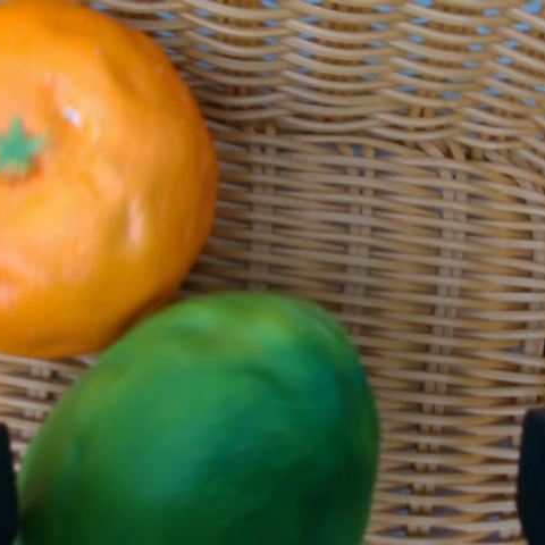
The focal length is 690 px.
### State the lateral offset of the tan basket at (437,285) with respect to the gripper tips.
5.6 centimeters right.

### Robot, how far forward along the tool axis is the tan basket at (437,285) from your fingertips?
8.5 centimeters.

